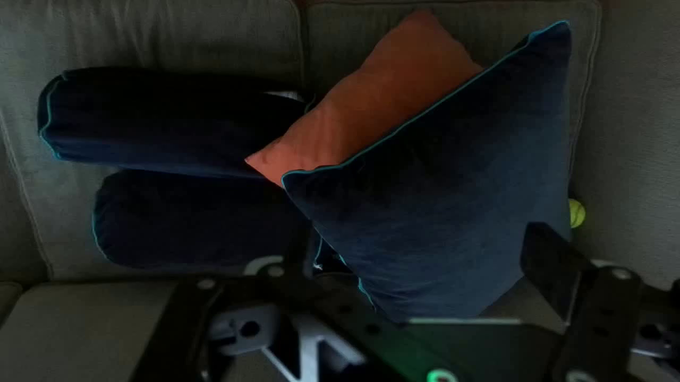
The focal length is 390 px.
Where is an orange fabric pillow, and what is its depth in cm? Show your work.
Position in the image: (418, 65)
Endpoints: (257, 170), (452, 38)
Apparent span = √((452 - 257)² + (170 - 38)²) = 235 px
Physical span ≈ 39.1 cm
Distance from the camera = focal length × physical span / apparent span = 390 × 39.1 / 235 = 64.9 cm
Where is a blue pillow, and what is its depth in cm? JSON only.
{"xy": [421, 208], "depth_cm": 49.5}
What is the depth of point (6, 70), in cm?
65.9
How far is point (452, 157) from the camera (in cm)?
48.4
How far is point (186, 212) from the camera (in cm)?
68.9
